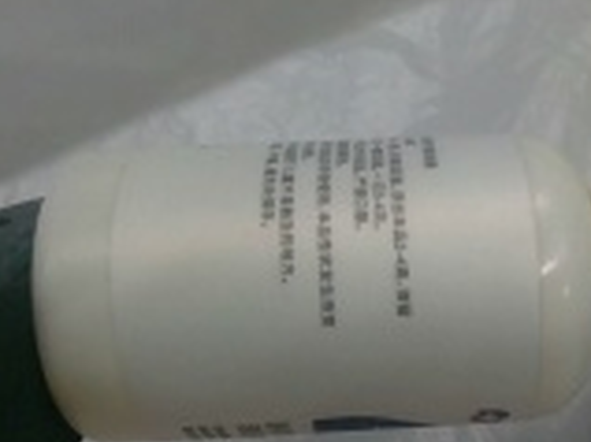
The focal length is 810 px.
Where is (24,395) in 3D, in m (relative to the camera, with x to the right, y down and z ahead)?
(-0.022, 0.015, 0.071)

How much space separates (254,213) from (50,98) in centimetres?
8.6

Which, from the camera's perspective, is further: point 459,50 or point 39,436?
point 459,50

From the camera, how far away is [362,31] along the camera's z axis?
0.154 m

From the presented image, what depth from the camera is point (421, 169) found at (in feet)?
0.238

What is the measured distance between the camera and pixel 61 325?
7.0 cm

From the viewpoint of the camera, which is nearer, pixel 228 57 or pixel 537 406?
pixel 537 406

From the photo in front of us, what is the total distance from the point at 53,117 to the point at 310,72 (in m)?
0.044

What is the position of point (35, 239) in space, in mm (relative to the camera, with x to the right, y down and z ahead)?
(-22, 2, 74)

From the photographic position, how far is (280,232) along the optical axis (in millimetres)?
69

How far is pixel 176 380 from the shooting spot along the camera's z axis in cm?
7.0

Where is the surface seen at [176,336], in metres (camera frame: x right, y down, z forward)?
(-0.010, 0.010, 0.069)

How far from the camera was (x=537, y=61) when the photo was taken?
0.491 feet

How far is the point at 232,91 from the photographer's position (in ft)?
0.485

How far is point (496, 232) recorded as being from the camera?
67 millimetres

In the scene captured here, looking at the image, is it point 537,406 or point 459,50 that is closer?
point 537,406

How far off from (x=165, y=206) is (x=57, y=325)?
0.013 m

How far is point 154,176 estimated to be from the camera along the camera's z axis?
0.246 ft

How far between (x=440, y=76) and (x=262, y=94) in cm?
3.3

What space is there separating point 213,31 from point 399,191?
0.092 metres
